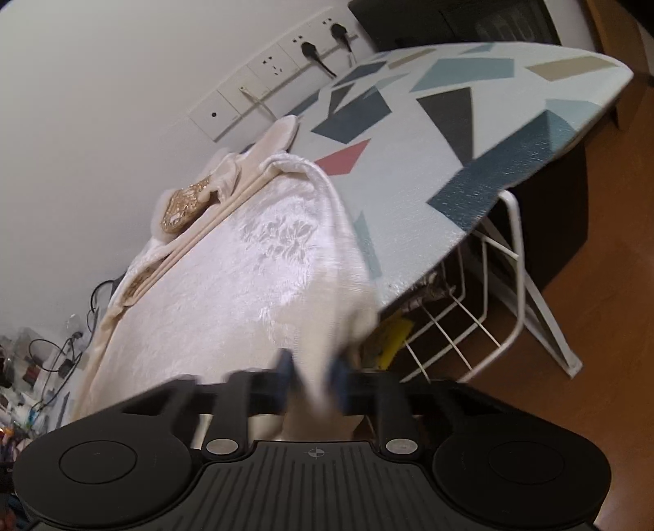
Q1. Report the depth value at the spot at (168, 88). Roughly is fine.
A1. About 51cm

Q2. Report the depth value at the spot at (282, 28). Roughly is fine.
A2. About 49cm

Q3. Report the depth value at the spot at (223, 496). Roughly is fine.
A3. About 4cm

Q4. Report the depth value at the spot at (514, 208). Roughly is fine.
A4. About 13cm

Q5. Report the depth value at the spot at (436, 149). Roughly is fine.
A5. About 19cm

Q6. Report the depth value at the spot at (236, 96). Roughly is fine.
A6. About 56cm

